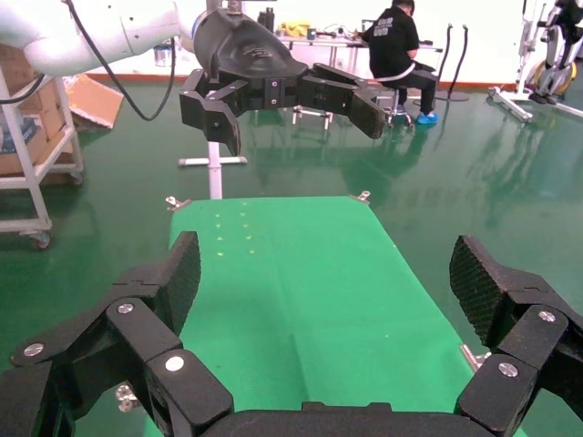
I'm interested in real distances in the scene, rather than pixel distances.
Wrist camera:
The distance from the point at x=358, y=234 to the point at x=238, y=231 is twelve inches.
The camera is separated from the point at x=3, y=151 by sixty-two inches.
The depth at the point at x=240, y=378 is twenty-seven inches.
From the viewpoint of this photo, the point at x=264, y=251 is thirty-nine inches away.
